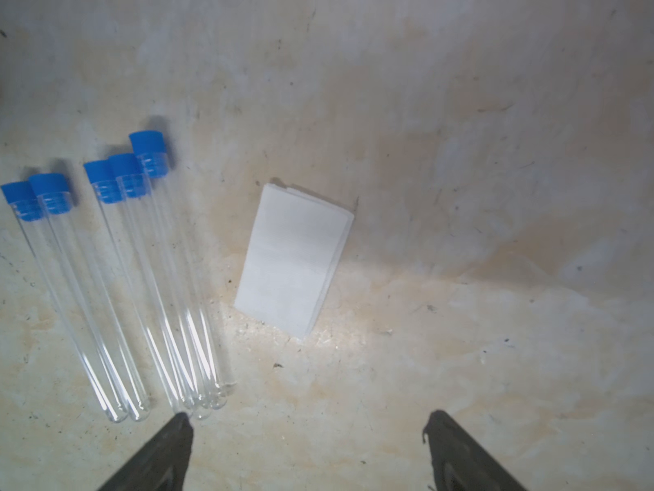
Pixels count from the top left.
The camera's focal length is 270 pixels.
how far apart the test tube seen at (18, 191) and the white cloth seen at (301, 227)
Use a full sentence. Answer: The test tube seen at (18, 191) and the white cloth seen at (301, 227) sit about 16.6 cm from each other.
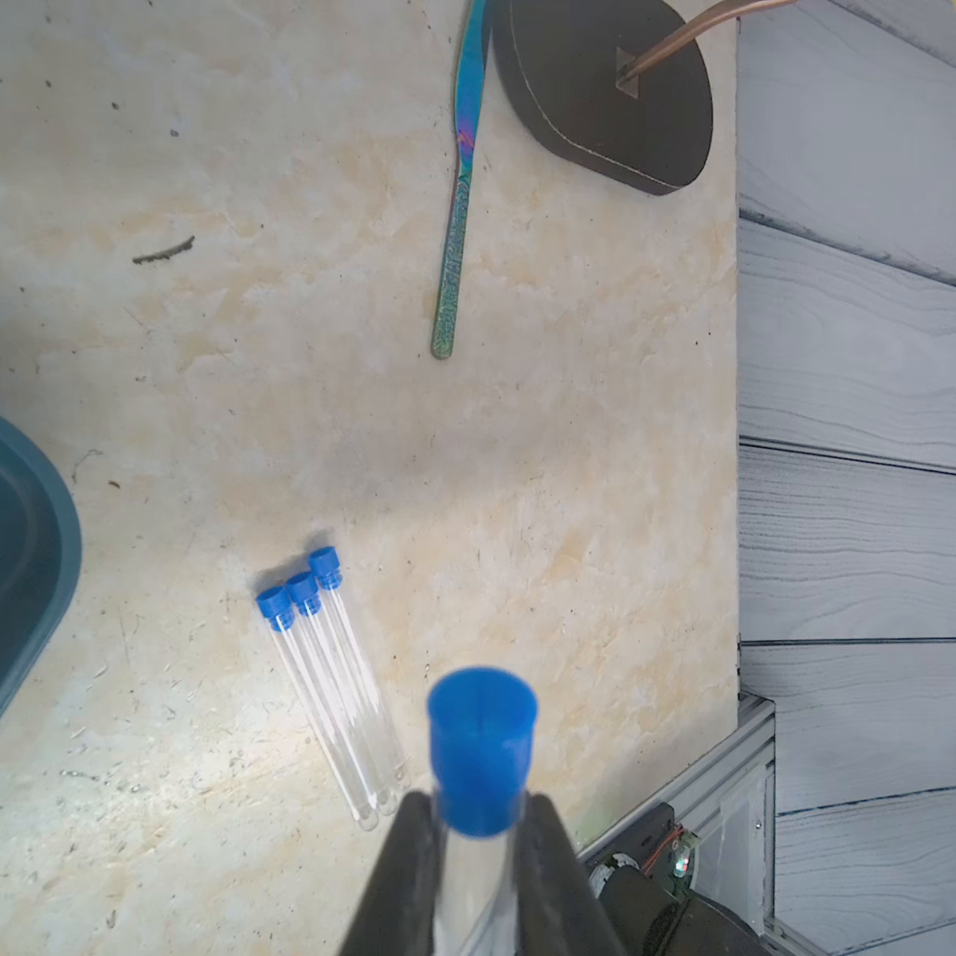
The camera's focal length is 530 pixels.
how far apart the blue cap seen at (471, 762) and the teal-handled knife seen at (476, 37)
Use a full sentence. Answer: The blue cap seen at (471, 762) and the teal-handled knife seen at (476, 37) sit about 40.1 cm from each other.
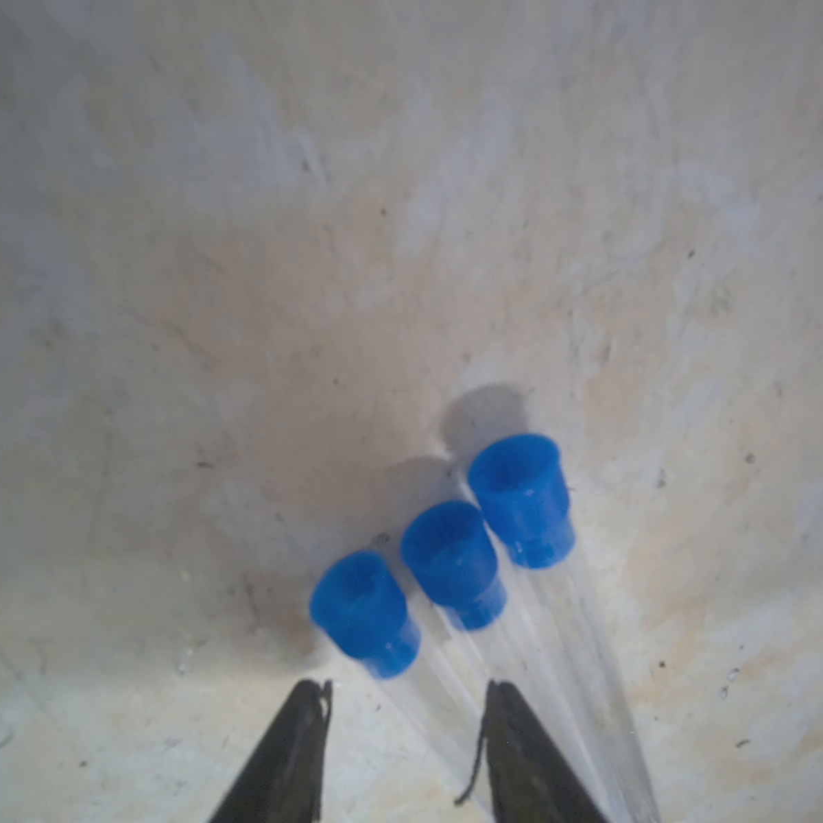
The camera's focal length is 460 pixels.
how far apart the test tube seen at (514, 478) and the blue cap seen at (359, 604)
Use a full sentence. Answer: The test tube seen at (514, 478) and the blue cap seen at (359, 604) sit about 3.3 cm from each other.
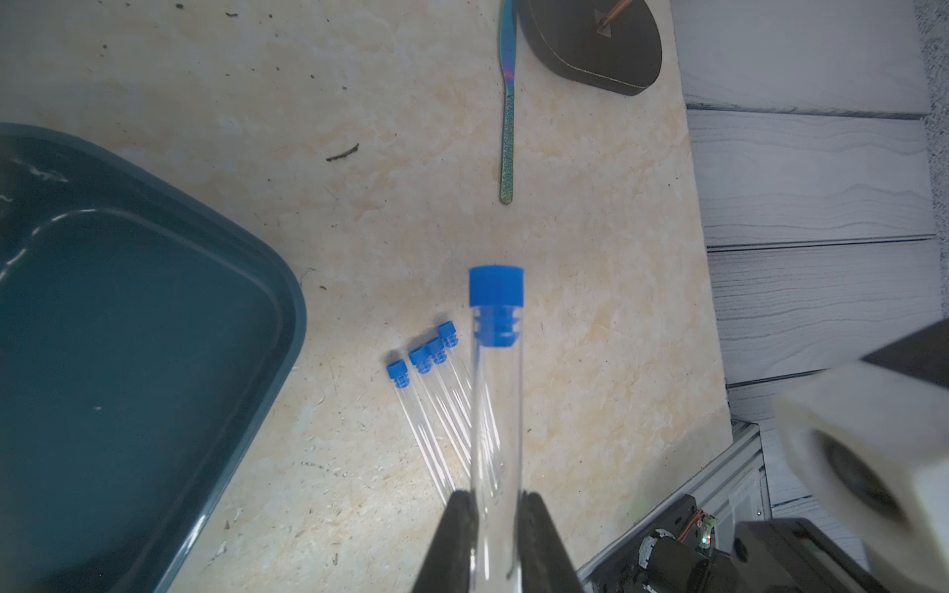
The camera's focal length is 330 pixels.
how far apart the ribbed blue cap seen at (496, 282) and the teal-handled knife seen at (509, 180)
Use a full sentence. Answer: The ribbed blue cap seen at (496, 282) and the teal-handled knife seen at (509, 180) sit about 29.3 cm from each other.
